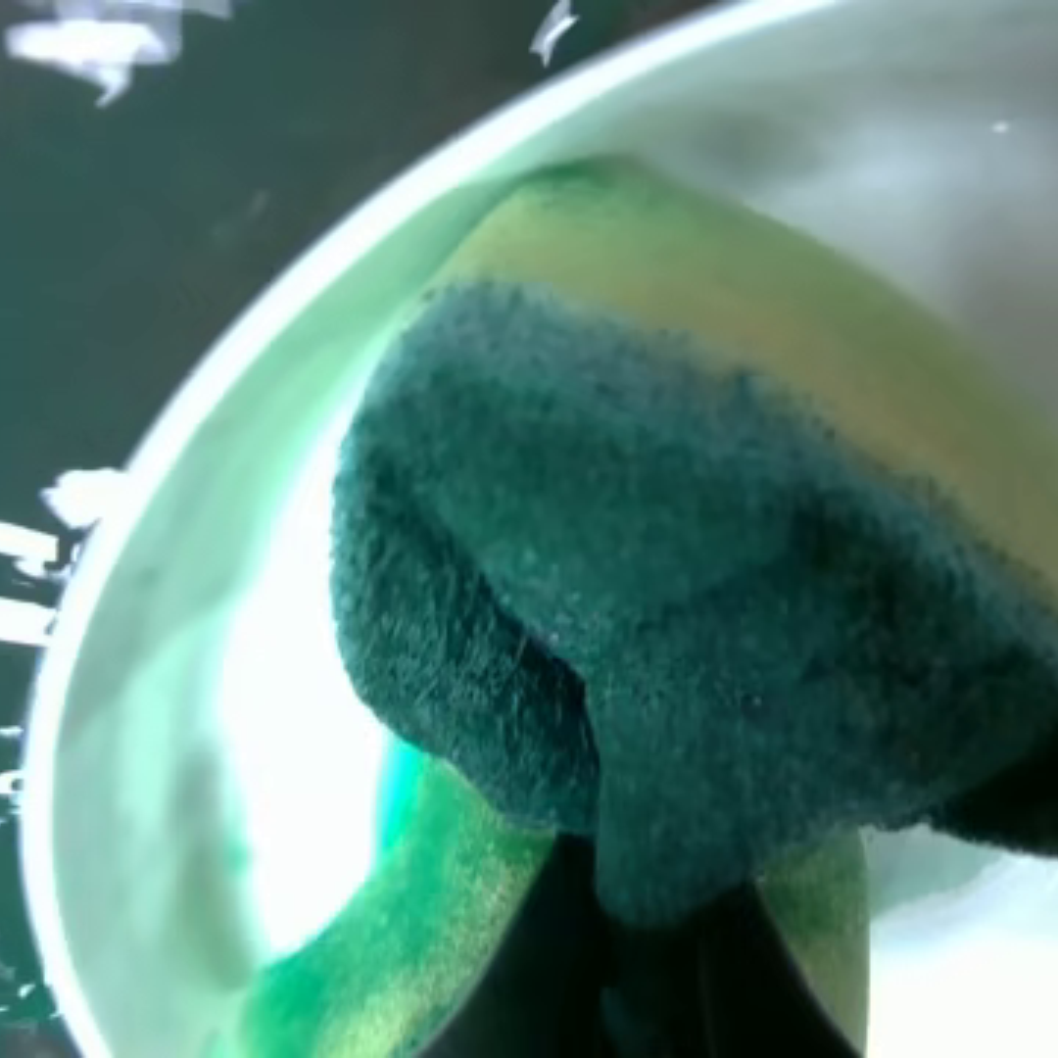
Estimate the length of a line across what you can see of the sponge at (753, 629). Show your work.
True size ≈ 5.8 cm
Opposite edges: (580, 834), (978, 366)
Apparent size = √((978 − 580)² + (834 − 366)²) = 614 px
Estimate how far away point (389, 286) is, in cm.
8.5
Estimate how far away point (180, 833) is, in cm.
10.9
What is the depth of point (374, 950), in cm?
10.4
